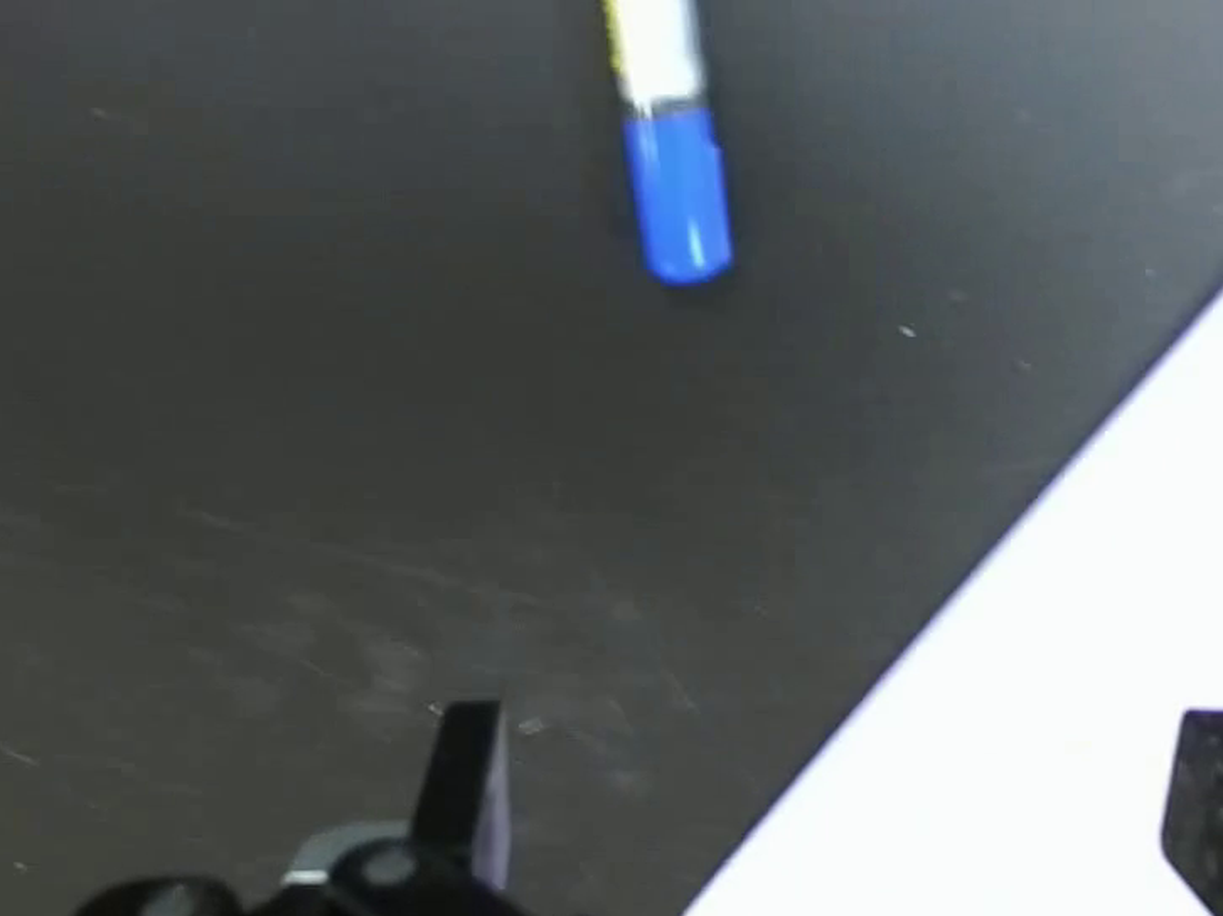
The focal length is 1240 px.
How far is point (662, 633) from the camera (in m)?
0.350
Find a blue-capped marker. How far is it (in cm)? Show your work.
Location: (678, 179)
Edges: (625, 146), (712, 131)
Size in pixels = √((712 - 625)² + (146 - 131)²) = 88 px
Real size ≈ 1.8 cm
Depth = focal length × real size / size in pixels = 1240 × 1.8 / 88 = 25.4 cm
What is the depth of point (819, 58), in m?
0.263
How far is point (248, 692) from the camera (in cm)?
38.7
